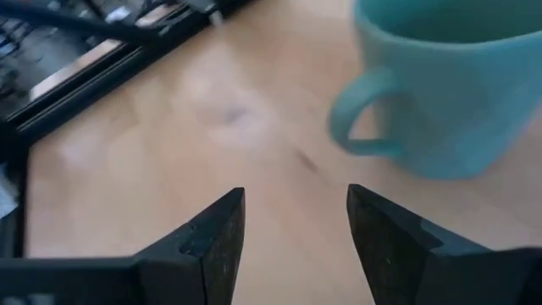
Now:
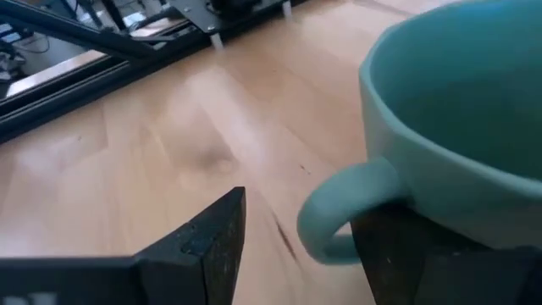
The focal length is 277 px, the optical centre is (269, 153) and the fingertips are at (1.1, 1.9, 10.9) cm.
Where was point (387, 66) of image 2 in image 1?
[377, 1]
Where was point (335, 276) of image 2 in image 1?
[361, 163]
